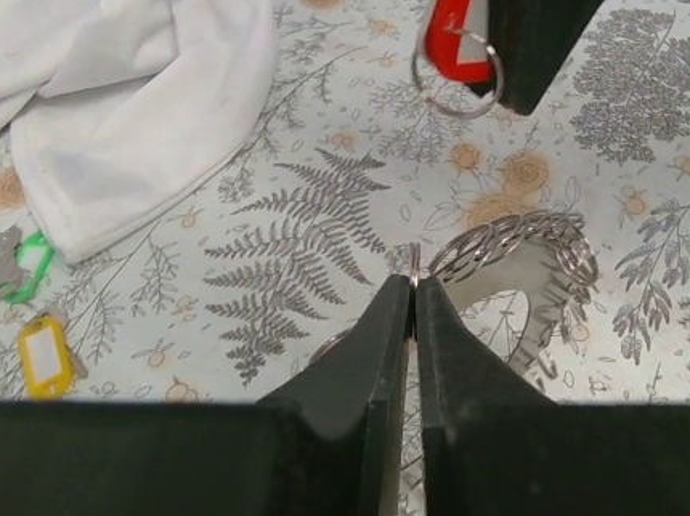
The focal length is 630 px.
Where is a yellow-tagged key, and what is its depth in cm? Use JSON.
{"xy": [42, 338], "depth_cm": 33.2}
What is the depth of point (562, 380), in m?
0.305
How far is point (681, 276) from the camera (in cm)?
33.3
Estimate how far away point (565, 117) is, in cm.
40.7
